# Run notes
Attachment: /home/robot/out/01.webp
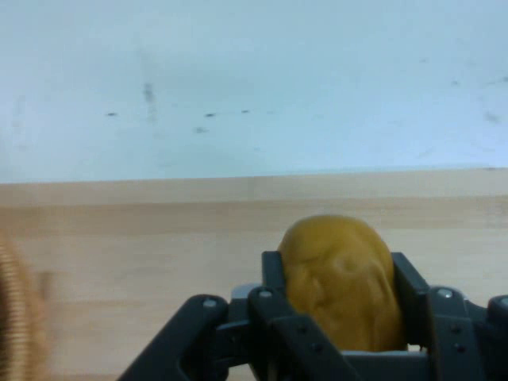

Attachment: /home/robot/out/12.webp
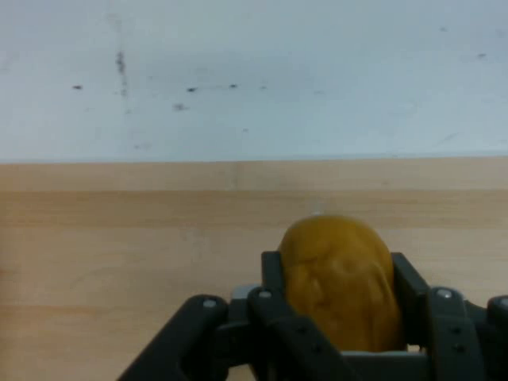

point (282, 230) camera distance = 29.3 cm
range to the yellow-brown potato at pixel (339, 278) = 14.9 cm
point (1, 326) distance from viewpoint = 28.7 cm
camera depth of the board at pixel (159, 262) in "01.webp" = 35.2 cm
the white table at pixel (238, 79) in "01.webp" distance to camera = 40.7 cm
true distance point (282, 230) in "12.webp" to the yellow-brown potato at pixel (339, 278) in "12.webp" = 14.4 cm
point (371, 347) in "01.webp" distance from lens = 14.2 cm
